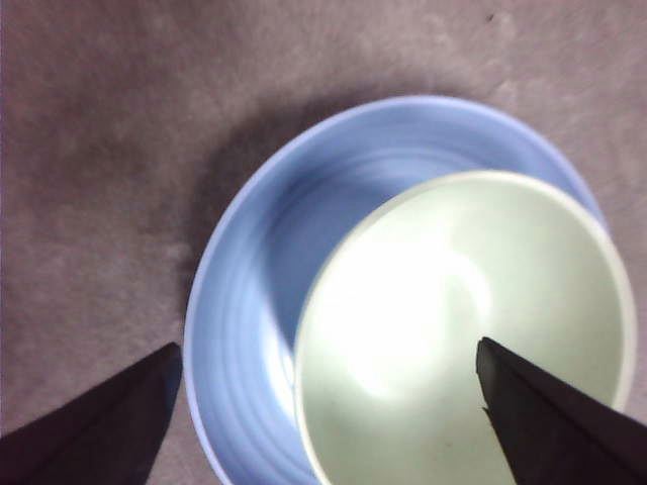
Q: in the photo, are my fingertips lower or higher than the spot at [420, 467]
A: higher
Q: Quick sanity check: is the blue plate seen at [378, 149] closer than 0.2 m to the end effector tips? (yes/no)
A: yes
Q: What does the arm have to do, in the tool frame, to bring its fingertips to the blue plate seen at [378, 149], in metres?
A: right 0.020 m; up 0.039 m; forward 0.096 m
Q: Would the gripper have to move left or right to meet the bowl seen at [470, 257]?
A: right
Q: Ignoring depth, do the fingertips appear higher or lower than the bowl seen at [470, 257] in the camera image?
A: lower
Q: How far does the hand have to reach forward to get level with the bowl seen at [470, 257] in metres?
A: approximately 0.092 m
